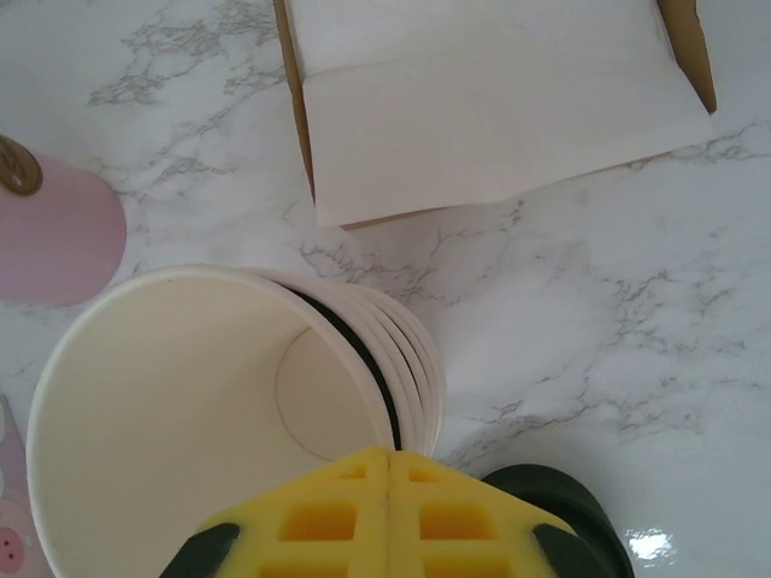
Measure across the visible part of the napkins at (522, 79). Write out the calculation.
True span ≈ 21.2 cm
Opposite edges: (296, 115), (706, 50)
Span in the image = √((706 − 296)² + (115 − 50)²) = 415 px
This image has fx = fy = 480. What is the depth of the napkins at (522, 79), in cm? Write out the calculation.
Depth = focal length × true span ÷ span in the image = 480 × 21.2 ÷ 415 = 24.5 cm
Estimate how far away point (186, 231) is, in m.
0.34
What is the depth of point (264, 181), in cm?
33.2
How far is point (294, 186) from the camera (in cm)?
32.7
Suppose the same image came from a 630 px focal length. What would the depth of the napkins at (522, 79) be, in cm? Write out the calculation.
Depth = focal length × true span ÷ span in the image = 630 × 21.2 ÷ 415 = 32.2 cm
